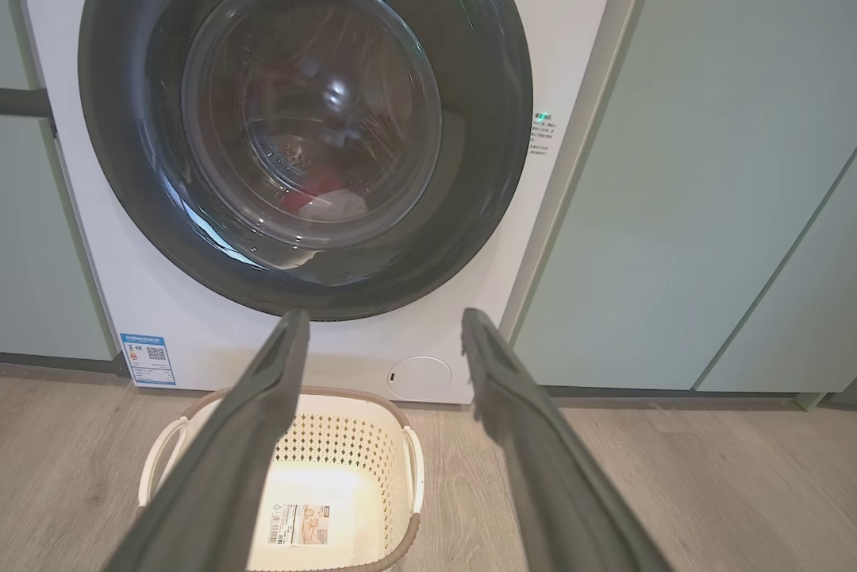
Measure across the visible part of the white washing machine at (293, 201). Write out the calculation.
Actual size ~ 59.6 cm
Opposite edges: (74, 201), (540, 201)
Size in the image = 540 - 74 = 466 px
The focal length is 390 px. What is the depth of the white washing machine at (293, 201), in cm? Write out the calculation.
Distance from the camera = focal length * actual size / size in the image = 390 * 59.6 / 466 = 49.9 cm
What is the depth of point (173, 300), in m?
0.564
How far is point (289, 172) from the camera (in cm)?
49.6
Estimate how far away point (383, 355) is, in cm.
64.1
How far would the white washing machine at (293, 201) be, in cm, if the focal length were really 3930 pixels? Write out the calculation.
Distance from the camera = focal length * actual size / size in the image = 3930 * 59.6 / 466 = 502.6 cm
